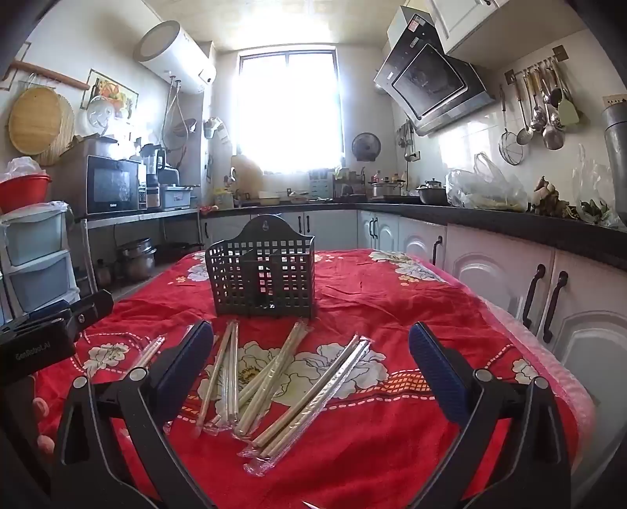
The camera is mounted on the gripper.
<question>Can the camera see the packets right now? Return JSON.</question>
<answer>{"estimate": true}</answer>
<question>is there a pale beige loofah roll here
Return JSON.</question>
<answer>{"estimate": false}</answer>
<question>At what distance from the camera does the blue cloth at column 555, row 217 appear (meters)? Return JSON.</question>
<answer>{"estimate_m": null}</answer>
